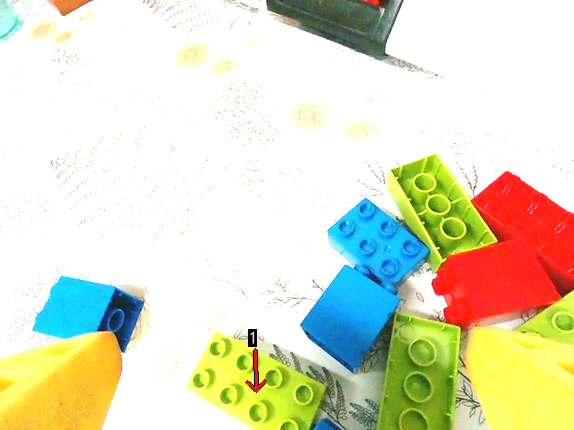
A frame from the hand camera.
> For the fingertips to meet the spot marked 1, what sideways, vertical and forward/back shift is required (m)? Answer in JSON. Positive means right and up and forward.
{"right_m": -0.017, "up_m": -0.073, "forward_m": 0.045}
